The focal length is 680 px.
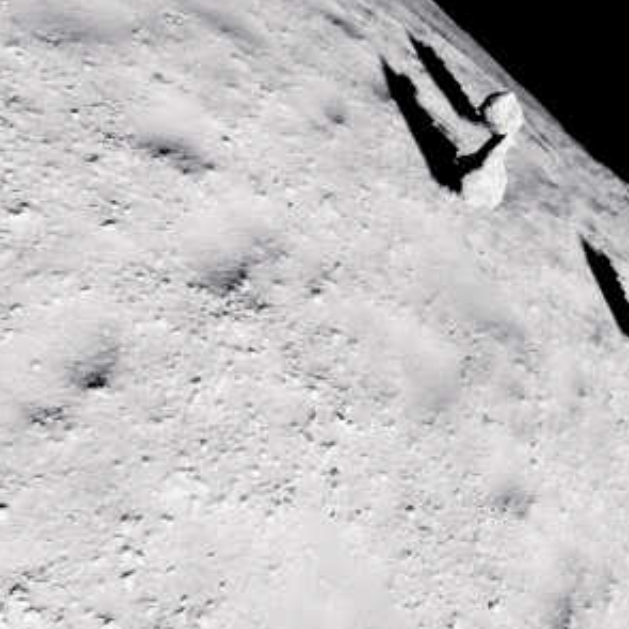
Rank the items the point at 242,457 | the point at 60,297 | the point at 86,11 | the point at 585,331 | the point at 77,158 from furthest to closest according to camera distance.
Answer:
the point at 585,331 > the point at 86,11 > the point at 77,158 > the point at 242,457 > the point at 60,297

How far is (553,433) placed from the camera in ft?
23.2

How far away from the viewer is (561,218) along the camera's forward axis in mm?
10450

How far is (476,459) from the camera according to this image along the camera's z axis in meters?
5.98

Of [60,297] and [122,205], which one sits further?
[122,205]

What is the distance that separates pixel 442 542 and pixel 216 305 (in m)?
2.53

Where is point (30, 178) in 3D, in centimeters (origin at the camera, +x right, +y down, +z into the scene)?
(-179, -84, 439)

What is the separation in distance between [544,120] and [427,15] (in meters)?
3.31

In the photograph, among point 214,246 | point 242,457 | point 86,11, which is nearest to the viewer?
point 242,457

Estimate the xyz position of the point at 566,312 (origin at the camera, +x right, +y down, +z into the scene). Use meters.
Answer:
(3.18, 0.01, 8.77)

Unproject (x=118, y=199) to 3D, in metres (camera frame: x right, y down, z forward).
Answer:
(-1.35, -0.77, 4.78)

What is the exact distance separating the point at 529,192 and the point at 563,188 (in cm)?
161

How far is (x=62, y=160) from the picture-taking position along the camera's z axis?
15.2ft

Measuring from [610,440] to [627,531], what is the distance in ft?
3.60

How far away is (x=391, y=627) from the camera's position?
4.48 metres

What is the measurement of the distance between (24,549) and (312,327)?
2.81m

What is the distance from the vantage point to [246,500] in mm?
4196

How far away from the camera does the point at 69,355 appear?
3923 millimetres

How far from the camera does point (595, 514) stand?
689cm

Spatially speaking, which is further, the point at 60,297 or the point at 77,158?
the point at 77,158

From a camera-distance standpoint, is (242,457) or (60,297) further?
(242,457)

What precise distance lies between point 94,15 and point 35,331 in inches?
117

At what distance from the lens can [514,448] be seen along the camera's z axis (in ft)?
21.2
